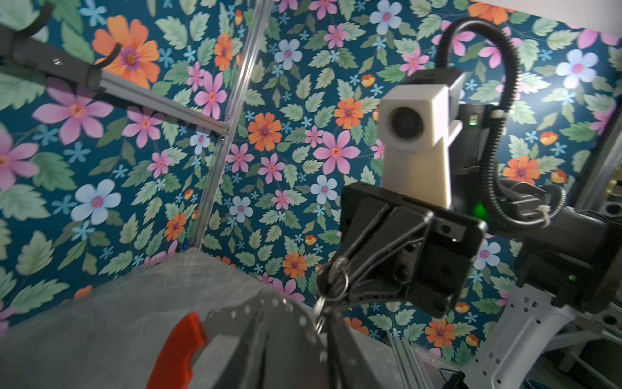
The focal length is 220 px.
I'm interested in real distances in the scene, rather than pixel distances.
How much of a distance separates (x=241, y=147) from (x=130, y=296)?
490 millimetres

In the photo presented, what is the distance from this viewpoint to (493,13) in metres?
0.587

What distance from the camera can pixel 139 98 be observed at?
403 mm

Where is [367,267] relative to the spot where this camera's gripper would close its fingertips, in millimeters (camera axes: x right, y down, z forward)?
(42, -12, 35)

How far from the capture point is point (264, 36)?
70.9 centimetres

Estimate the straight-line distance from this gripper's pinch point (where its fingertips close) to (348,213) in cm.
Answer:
10.9

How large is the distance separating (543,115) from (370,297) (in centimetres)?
80.1

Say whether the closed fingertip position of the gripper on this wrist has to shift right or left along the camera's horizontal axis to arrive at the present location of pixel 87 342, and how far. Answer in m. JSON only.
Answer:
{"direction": "left", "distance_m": 0.352}

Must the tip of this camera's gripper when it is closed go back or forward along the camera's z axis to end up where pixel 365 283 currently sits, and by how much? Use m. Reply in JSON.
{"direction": "forward", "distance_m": 0.048}

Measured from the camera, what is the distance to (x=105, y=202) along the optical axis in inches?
17.62

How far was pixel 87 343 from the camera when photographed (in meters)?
0.362

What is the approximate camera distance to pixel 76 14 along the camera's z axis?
1.009 feet

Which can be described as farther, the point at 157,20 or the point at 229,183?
the point at 229,183

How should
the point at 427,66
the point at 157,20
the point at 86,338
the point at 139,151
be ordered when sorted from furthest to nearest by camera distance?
the point at 427,66 → the point at 139,151 → the point at 157,20 → the point at 86,338

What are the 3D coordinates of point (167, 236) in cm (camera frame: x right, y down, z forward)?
(-39.7, 11.1, 66.4)

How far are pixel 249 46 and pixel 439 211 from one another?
2.470 feet

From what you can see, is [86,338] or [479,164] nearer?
[479,164]

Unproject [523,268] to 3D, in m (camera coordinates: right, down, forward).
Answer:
(0.369, 0.110, 0.355)

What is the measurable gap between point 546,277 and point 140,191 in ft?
2.594

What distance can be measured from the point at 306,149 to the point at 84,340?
639 mm

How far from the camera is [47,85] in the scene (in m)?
0.308

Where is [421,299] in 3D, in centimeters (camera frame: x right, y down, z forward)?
(8.9, 6.9, 15.6)

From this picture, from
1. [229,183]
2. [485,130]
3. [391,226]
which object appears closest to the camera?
[391,226]

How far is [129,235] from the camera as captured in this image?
1.742 ft

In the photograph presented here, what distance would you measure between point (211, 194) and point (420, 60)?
768mm

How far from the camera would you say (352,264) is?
0.127 m

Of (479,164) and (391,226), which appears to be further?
(479,164)
